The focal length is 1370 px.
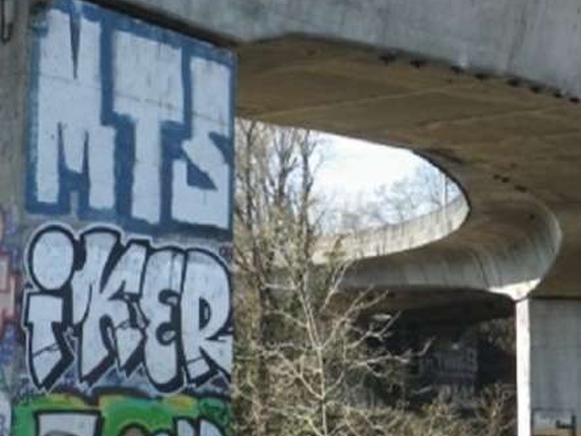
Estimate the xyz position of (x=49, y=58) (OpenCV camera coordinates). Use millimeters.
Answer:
(-1662, -1098, 9589)

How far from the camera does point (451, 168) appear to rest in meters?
21.3

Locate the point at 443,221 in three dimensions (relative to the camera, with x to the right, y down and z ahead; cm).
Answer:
(363, 8, 3228)

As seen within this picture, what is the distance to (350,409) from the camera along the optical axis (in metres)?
21.6

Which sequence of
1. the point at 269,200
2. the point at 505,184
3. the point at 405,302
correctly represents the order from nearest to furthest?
the point at 505,184 < the point at 269,200 < the point at 405,302

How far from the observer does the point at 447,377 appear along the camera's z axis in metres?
58.0

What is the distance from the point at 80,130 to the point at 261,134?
24325mm

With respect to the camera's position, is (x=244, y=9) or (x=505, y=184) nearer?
(x=244, y=9)

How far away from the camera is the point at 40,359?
366 inches

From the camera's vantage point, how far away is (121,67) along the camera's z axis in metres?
10.1

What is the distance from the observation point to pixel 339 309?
2771cm

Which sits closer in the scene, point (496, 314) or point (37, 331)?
point (37, 331)

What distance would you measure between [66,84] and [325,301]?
1586 cm

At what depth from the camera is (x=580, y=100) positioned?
15.2 meters

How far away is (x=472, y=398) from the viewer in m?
44.5

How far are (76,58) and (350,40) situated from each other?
9.69 ft

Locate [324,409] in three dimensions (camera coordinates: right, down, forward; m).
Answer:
(0.54, 3.03, 21.67)

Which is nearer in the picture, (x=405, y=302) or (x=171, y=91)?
(x=171, y=91)

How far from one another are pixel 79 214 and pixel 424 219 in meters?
24.9

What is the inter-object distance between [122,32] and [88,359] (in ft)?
7.88

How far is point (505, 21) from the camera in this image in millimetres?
13663

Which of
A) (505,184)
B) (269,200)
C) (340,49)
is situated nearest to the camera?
(340,49)

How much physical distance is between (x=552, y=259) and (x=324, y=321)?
706 cm
